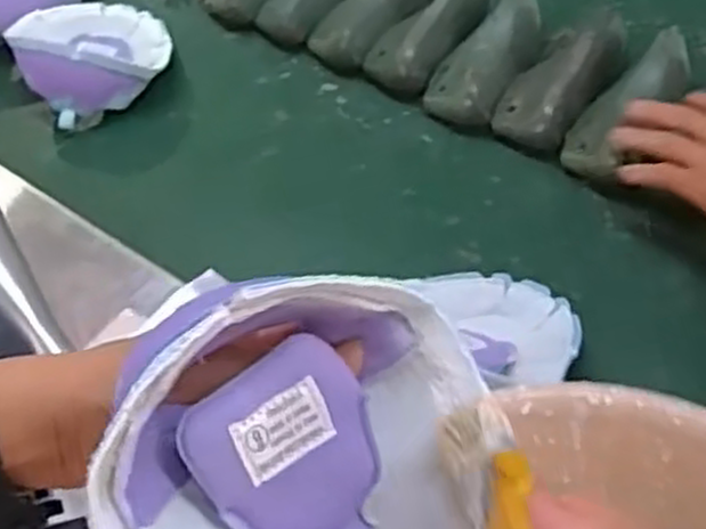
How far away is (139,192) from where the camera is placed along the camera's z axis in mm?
790

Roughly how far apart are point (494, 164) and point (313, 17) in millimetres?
266

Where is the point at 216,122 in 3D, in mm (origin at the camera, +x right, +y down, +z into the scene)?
(-129, -136, 843)

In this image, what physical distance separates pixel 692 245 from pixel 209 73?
1.659ft

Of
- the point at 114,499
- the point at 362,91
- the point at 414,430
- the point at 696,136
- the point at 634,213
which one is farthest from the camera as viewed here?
the point at 362,91

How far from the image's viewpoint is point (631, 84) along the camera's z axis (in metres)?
0.741

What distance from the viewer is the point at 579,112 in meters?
0.739

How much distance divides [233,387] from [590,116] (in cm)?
52.2

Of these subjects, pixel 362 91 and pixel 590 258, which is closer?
pixel 590 258

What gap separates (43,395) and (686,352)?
17.58 inches

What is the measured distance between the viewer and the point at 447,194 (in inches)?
29.24

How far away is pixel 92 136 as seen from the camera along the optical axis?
85.1 cm

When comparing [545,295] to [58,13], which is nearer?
[545,295]

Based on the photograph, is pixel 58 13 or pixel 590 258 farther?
pixel 58 13

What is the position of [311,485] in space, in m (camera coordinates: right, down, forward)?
(-0.014, 0.078, 0.324)

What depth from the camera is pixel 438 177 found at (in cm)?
75.7

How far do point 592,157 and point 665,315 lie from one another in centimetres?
14.5

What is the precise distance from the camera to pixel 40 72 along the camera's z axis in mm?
847

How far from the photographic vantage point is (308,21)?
882mm

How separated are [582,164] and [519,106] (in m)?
0.081

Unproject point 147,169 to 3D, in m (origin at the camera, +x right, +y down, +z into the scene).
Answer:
(-0.185, -0.088, 0.811)

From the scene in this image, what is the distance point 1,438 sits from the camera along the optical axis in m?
0.365

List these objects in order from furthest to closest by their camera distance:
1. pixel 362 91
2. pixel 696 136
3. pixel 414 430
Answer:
pixel 362 91 → pixel 696 136 → pixel 414 430
